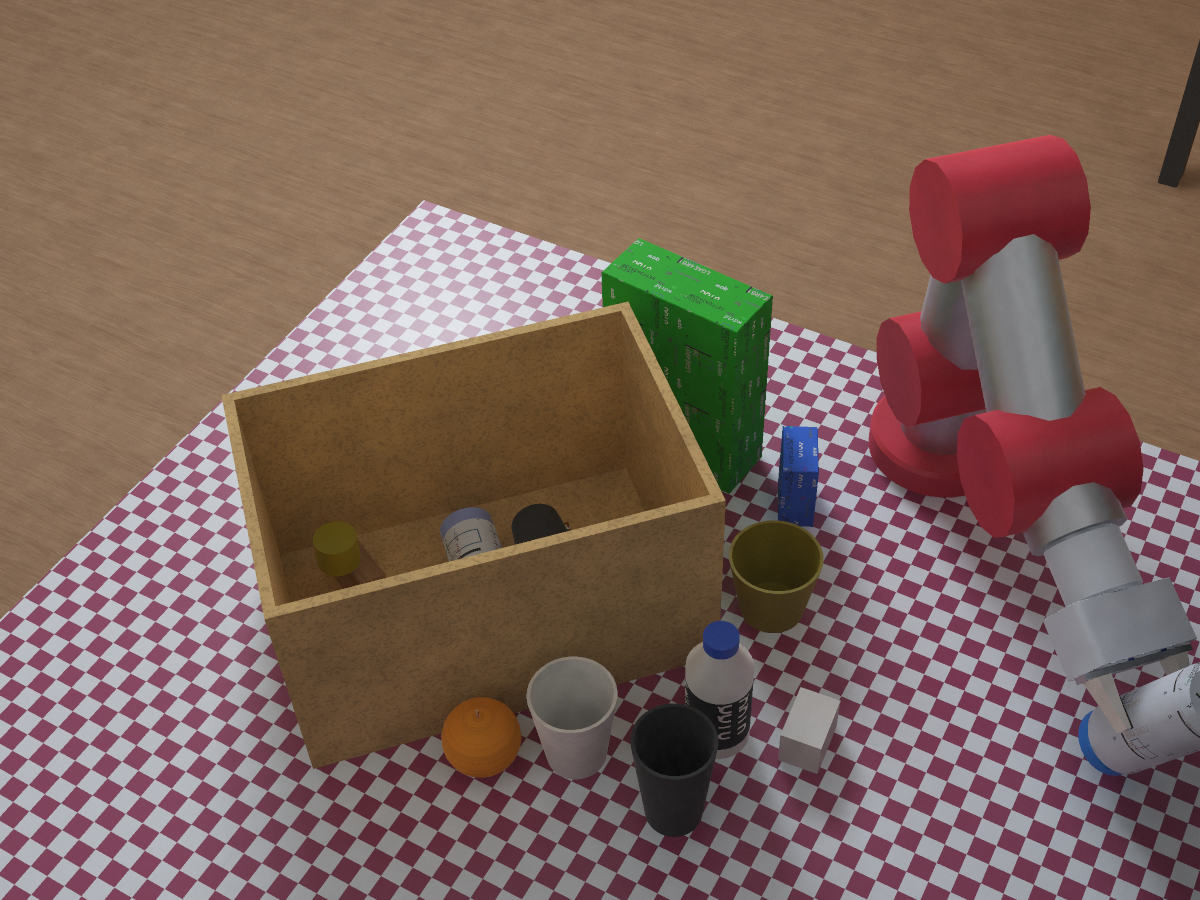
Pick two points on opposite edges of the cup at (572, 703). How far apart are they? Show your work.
True size ≈ 10.6 cm
Opposite edges: (572, 657), (572, 778)
Apparent size = 778 − 657 = 121 px
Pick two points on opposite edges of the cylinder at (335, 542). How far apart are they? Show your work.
True size ≈ 5.0 cm
Opposite edges: (332, 522), (341, 575)
Apparent size = √((341 − 332)² + (575 − 522)²) = 54 px
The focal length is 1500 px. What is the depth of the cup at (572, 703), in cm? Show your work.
Depth = focal length × true size / apparent size = 1500 × 10.6 / 121 = 131.4 cm
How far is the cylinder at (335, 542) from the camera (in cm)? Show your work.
Depth = focal length × true size / apparent size = 1500 × 5.0 / 54 = 138.9 cm
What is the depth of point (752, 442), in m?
1.52
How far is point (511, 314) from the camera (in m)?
1.72
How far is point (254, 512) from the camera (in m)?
1.24
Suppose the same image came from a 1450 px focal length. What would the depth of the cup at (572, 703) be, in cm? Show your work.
Depth = focal length × true size / apparent size = 1450 × 10.6 / 121 = 127.0 cm
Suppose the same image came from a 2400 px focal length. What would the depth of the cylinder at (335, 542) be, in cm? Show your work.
Depth = focal length × true size / apparent size = 2400 × 5.0 / 54 = 222.2 cm
